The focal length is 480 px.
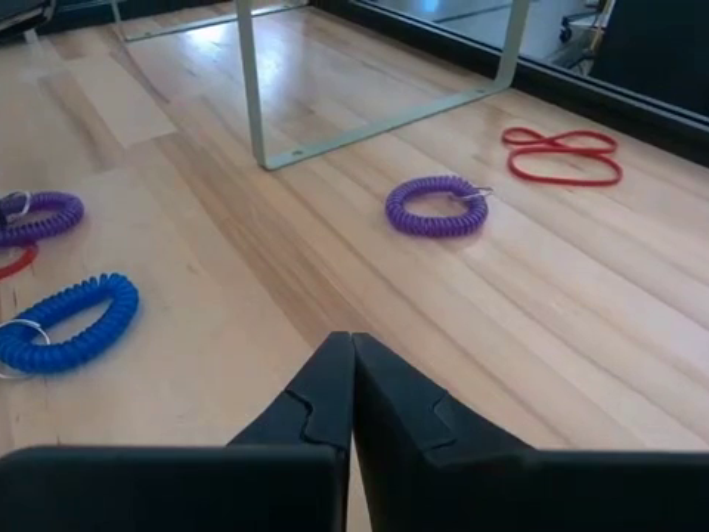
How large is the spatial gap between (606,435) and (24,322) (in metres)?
0.226

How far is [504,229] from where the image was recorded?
0.847ft

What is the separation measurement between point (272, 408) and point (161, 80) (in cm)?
41.0

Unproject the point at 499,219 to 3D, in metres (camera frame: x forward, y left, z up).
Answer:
(0.265, -0.077, 0.025)

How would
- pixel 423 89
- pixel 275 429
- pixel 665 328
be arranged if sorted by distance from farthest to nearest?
pixel 423 89, pixel 665 328, pixel 275 429

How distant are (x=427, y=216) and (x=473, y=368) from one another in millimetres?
97

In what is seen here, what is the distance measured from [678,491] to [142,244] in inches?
9.64

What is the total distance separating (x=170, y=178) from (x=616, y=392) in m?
0.255

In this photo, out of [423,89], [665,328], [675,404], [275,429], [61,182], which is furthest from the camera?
[423,89]

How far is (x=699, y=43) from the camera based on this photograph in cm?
183.6

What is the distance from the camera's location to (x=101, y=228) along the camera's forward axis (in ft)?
0.813

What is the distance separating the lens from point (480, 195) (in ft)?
0.874

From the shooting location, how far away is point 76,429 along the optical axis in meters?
0.163

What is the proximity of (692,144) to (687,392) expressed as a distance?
0.653ft

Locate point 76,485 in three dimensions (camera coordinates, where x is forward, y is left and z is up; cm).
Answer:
(3.2, 2.0, -1.6)

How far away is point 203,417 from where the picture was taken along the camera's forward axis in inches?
6.65

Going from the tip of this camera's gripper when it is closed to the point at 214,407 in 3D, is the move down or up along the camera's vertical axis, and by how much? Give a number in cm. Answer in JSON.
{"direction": "down", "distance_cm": 3.3}

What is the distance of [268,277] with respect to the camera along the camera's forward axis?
0.739ft

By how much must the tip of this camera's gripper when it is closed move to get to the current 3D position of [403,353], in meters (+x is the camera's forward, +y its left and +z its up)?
(0.086, -0.019, -0.016)

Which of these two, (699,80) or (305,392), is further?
(699,80)

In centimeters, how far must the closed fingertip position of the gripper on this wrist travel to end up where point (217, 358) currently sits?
9.9

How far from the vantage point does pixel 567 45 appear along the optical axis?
2.826 metres

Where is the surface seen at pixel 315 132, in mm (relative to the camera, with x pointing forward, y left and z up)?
(336, 28, 94)

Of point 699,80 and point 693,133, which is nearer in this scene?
point 693,133

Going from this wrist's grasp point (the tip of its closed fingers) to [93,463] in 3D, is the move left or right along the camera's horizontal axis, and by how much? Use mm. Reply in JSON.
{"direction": "left", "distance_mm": 19}

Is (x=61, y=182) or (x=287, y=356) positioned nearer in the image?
(x=287, y=356)

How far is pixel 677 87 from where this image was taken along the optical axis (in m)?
1.942
